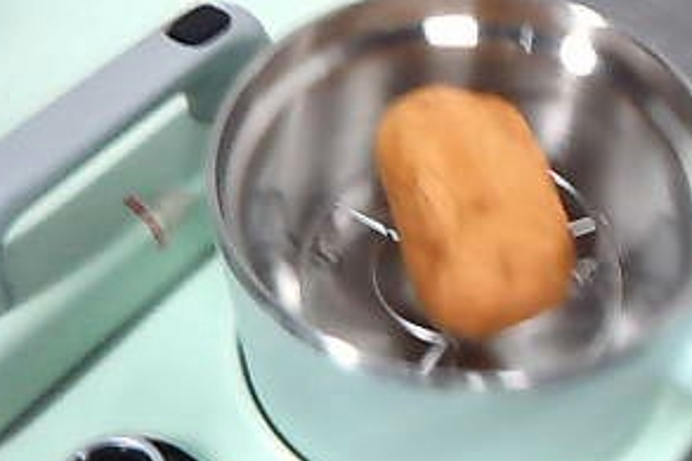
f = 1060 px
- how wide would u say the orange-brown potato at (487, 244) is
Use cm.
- ~4.8 centimetres
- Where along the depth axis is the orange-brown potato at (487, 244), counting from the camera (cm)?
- ~30.8 centimetres
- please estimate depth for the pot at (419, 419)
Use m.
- ~0.293 metres
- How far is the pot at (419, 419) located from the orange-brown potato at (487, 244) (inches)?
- ~2.2 inches
